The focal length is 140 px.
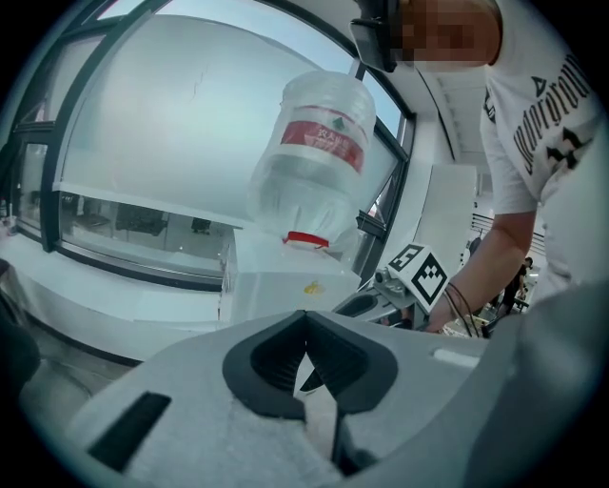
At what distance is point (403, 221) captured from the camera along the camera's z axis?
47.82 inches

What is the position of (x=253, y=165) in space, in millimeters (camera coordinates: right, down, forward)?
(-279, -421, 706)

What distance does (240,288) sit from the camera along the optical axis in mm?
202

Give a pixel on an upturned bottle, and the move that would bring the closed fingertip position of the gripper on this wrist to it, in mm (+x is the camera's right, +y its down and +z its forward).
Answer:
(316,144), offset (15, -241, 134)

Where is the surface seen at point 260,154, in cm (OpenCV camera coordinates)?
(-24.4, -48.2, 70.2)

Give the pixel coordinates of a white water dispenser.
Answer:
(284, 290)

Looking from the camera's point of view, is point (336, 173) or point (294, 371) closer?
point (294, 371)

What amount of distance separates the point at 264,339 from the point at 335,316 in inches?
2.03

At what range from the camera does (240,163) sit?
0.672 metres

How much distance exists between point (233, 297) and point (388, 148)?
1.626 m

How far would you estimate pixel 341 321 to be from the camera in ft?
0.272

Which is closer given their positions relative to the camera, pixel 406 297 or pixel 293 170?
pixel 406 297

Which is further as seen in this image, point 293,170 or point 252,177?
point 252,177

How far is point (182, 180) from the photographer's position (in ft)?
1.846

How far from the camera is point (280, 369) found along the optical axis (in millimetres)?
68

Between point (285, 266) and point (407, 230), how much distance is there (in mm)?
1371

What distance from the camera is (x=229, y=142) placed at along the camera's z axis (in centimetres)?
60.8

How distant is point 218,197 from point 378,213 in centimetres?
143.5

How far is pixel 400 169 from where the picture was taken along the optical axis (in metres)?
1.233
